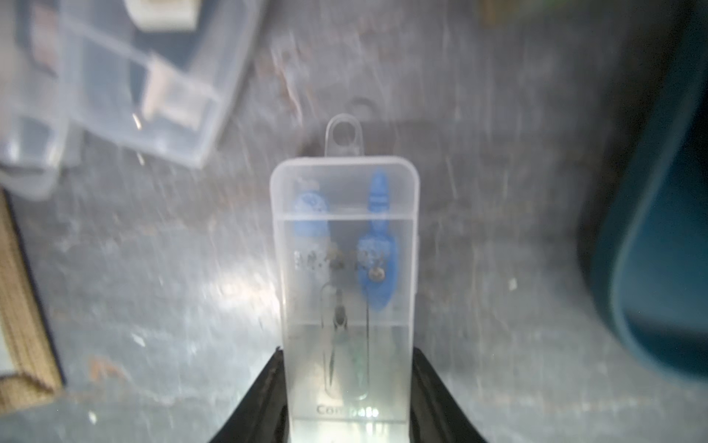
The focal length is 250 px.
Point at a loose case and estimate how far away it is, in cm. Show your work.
Location: (115, 76)
Endpoints: (66, 83), (241, 83)
Apparent size = 241 - 66 = 175 px
Actual size: about 5.1 cm
Depth = focal length * actual size / apparent size = 250 * 5.1 / 175 = 7.3 cm
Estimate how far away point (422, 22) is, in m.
0.071
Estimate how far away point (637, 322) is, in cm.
8.2
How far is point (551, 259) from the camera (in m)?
0.084
